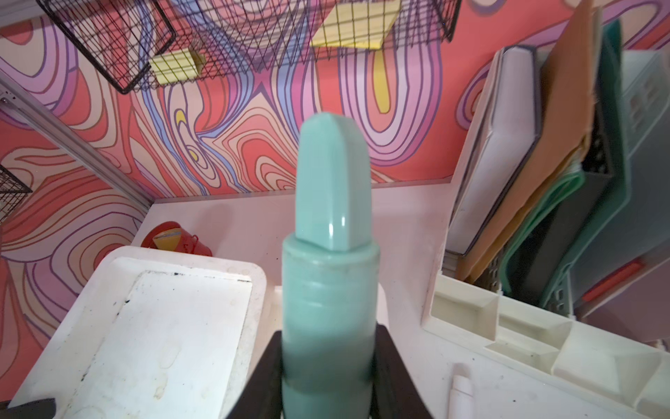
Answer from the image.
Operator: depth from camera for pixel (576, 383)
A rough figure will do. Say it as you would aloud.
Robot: Thirty-two centimetres.
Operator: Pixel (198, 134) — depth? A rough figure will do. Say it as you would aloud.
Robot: Fifty-six centimetres.
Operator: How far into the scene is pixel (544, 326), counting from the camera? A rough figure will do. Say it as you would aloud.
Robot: Thirty-four centimetres.
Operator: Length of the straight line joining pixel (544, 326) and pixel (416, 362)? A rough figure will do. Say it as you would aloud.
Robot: Nineteen centimetres.
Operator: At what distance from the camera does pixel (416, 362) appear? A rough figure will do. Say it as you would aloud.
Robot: Thirty-nine centimetres.
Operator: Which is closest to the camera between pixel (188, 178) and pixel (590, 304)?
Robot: Pixel (590, 304).
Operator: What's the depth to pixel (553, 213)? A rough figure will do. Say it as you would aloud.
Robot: Twenty-two centimetres.
